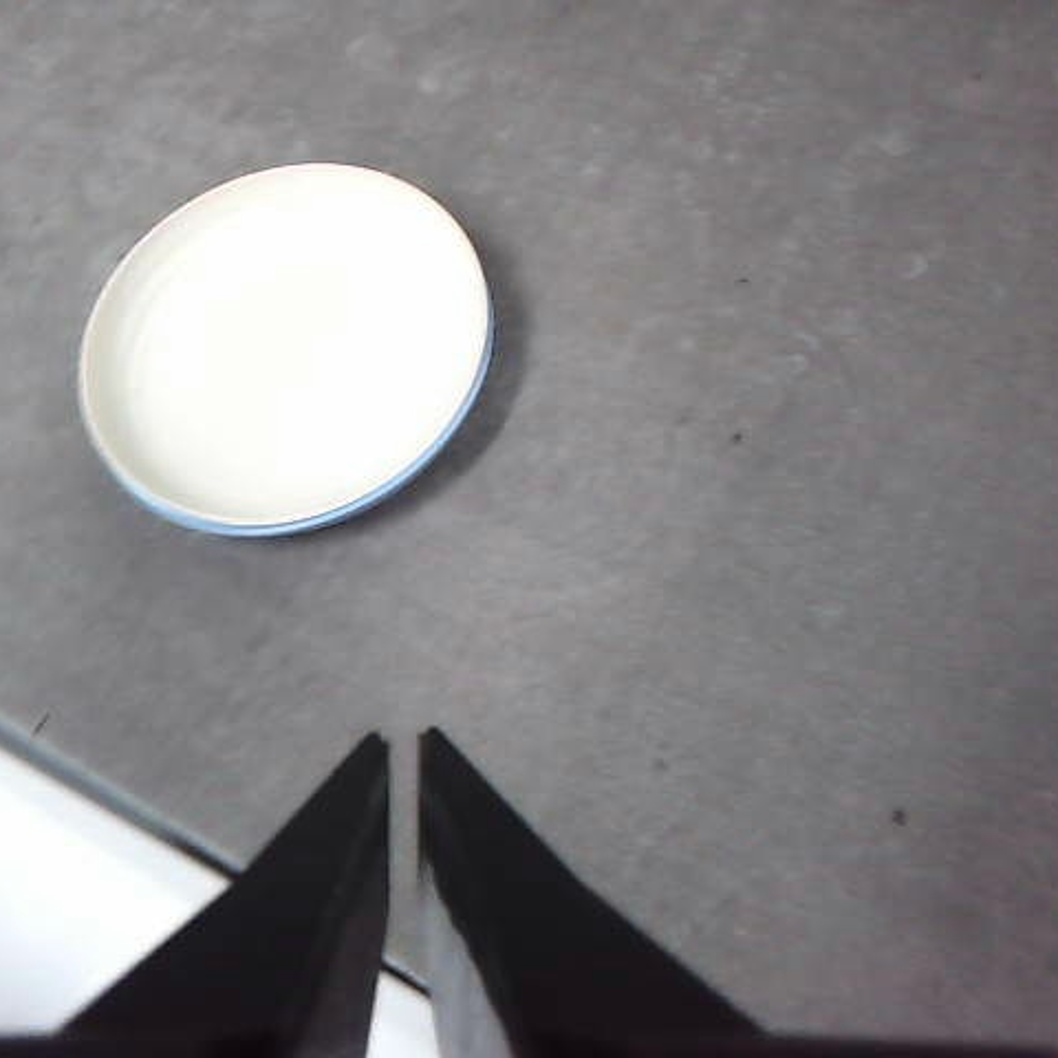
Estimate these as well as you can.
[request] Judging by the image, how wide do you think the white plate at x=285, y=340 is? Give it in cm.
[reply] ~20.5 cm
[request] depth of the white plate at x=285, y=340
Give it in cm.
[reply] ~50.7 cm
